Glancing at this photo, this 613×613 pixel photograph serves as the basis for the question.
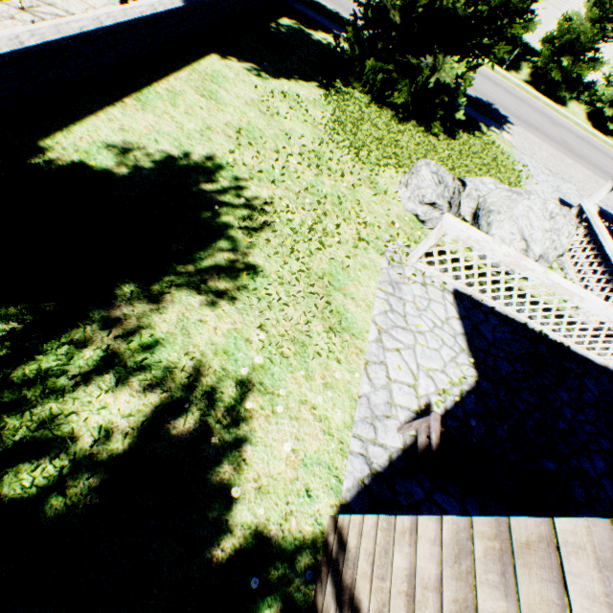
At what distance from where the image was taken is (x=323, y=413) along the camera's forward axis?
3.68 m

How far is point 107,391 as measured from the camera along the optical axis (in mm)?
2975

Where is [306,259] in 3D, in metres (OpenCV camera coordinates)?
(0.01, -0.77, 4.96)

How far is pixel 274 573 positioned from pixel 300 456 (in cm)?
98

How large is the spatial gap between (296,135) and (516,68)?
97.8ft

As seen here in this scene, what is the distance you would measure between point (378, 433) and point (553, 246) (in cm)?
550

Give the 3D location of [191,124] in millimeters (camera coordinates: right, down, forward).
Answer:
(-2148, -3377, 5703)

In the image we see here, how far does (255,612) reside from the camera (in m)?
2.55

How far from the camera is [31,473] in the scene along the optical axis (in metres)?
2.50

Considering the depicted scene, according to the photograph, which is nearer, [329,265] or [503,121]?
[329,265]

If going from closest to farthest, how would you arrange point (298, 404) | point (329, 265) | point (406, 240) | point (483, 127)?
point (298, 404) < point (329, 265) < point (406, 240) < point (483, 127)

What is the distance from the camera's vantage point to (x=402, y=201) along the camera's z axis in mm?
7043

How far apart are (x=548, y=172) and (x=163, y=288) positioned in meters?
16.1

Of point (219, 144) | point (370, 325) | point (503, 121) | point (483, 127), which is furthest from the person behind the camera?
point (503, 121)

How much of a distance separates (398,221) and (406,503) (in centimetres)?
518

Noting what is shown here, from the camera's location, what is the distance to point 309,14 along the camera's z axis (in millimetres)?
12023

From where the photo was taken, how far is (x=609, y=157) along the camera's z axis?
67.7 ft

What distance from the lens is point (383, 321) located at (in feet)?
15.9

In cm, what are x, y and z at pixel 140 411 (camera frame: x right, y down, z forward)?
(-163, 103, 300)

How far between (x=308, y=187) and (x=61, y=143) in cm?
391

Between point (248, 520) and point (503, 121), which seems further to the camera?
point (503, 121)

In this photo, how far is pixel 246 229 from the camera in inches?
190

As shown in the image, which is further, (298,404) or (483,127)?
(483,127)
